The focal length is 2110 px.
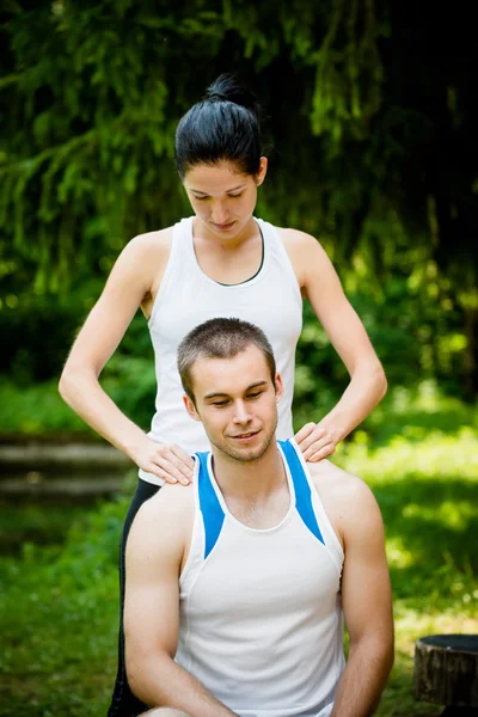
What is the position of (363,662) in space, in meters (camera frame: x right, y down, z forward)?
(0.28, 0.67, 4.67)

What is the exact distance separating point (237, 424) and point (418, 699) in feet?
7.50

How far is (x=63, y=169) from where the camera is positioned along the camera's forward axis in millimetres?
10695

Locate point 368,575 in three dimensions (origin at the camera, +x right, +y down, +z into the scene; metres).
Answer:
(0.29, 0.49, 4.73)

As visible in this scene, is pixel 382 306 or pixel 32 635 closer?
pixel 32 635

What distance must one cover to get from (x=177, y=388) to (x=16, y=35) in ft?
14.4

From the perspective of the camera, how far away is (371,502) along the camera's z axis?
4785 millimetres

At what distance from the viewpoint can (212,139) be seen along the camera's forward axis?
496 centimetres

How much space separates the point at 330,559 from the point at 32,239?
22.6 feet

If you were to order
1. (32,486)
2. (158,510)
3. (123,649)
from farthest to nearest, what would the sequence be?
(32,486), (123,649), (158,510)

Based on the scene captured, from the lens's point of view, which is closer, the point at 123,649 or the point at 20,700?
the point at 123,649

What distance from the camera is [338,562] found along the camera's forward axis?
4711mm

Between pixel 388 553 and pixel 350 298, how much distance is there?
492 inches

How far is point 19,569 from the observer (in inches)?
614

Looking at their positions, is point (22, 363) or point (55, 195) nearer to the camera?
point (55, 195)

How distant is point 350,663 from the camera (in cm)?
469

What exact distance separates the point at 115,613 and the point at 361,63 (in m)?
3.81

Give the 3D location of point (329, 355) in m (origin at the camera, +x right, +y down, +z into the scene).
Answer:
(1.26, -0.04, 29.53)

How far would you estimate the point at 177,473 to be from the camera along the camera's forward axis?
191 inches

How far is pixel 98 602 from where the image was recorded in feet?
39.5

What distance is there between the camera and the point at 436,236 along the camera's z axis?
442 inches

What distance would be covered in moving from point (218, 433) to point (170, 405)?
0.84m

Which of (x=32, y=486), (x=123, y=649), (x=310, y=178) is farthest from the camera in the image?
(x=32, y=486)
